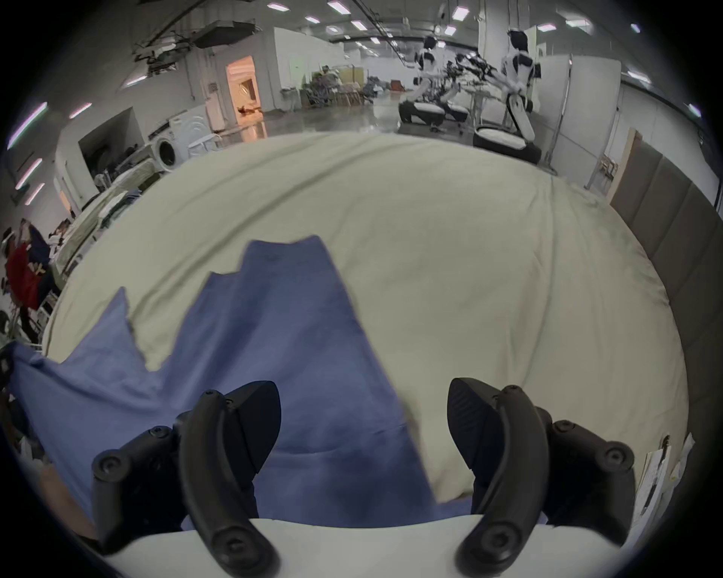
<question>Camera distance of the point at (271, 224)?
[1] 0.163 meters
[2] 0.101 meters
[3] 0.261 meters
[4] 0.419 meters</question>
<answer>[3] 0.261 meters</answer>
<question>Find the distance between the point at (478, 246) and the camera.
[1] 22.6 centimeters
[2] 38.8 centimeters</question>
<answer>[1] 22.6 centimeters</answer>
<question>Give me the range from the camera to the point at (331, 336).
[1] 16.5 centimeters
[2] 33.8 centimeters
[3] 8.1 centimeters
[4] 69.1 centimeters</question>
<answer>[1] 16.5 centimeters</answer>
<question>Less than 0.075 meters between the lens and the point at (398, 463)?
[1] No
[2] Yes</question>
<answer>[1] No</answer>
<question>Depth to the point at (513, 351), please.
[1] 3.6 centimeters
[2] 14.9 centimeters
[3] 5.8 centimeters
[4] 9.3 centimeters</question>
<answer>[2] 14.9 centimeters</answer>
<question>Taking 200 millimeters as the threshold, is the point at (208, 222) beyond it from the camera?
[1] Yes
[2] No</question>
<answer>[1] Yes</answer>
